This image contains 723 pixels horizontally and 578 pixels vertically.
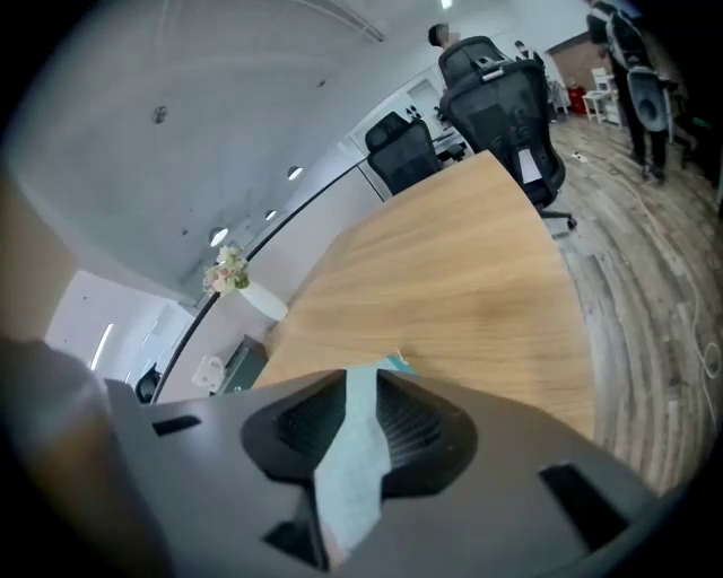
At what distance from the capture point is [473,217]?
0.878 feet

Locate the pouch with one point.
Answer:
(353, 452)

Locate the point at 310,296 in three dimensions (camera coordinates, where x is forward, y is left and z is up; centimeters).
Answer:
(55.7, 17.0, -3.2)

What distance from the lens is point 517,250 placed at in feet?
0.556

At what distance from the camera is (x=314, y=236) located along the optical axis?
835 millimetres

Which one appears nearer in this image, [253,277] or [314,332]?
[314,332]

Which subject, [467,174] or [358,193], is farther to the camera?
[358,193]

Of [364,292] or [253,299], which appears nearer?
[364,292]

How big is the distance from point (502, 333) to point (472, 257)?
0.122m

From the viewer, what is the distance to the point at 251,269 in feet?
2.013

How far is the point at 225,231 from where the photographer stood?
325.7cm

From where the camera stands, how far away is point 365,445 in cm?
11.5

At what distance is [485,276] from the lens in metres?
0.185

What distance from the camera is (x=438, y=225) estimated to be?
32.8 cm

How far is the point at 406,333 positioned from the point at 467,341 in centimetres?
7.8

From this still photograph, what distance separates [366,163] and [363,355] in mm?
1485

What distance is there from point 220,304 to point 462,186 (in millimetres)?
851

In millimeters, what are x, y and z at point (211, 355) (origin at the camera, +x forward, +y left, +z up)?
(465, 526, -242)
